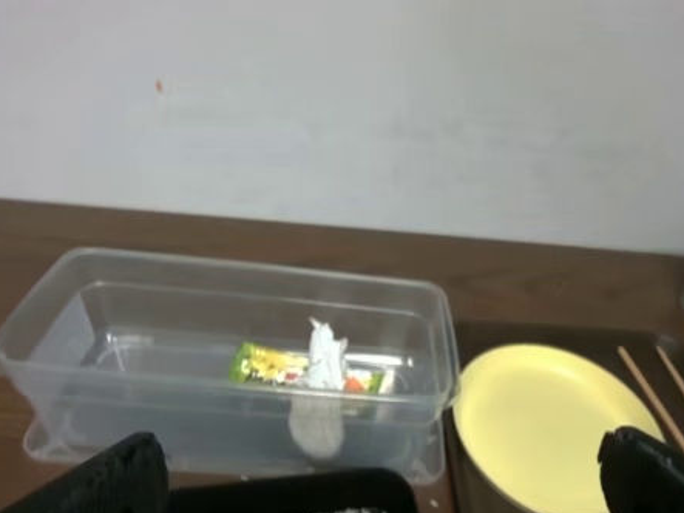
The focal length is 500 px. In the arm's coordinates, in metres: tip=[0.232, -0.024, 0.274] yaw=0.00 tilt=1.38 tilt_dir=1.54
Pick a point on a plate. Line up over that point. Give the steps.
Plate: at (542, 400)
Spot straight below the gripper: below the picture
Error right in the picture ≈ 0.194 m
Error up in the picture ≈ 0.251 m
Picture right, in the arm's axes = (cos(yaw), sin(yaw)) = (cos(0.00), sin(0.00)) = (1.000, 0.000)
Picture up, in the arm's axes = (-sin(yaw), cos(yaw)) = (0.000, 1.000)
Move = error right × picture right + error up × picture up = 0.194 × (1.000, 0.000) + 0.251 × (0.000, 1.000) = (0.194, 0.251) m
New position = tip + move = (0.232, -0.024) + (0.194, 0.251) = (0.426, 0.227) m
Distance to move = √(0.194² + 0.251²) = 0.317 m
Lined up before moving (within 0.02 m)? 0.317 ≥ 0.02, so no
